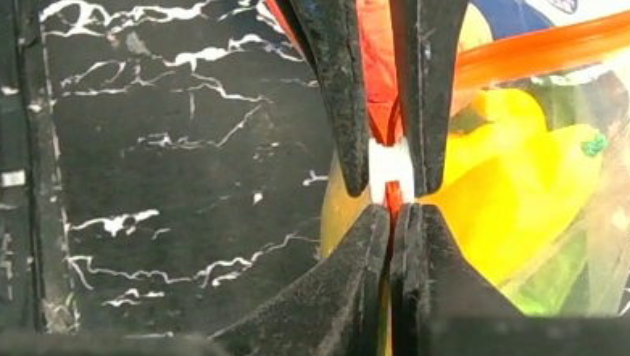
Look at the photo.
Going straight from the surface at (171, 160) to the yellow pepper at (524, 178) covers 269 millimetres.
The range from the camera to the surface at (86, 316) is 362 millimetres.
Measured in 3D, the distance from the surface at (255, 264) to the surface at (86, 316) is 83 millimetres.
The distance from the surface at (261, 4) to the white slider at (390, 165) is 325 millimetres.
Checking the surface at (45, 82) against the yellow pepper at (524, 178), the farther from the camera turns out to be the surface at (45, 82).
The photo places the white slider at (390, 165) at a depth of 150 millimetres.
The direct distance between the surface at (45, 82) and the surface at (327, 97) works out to 315 millimetres.
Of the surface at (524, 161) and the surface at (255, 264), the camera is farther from the surface at (255, 264).
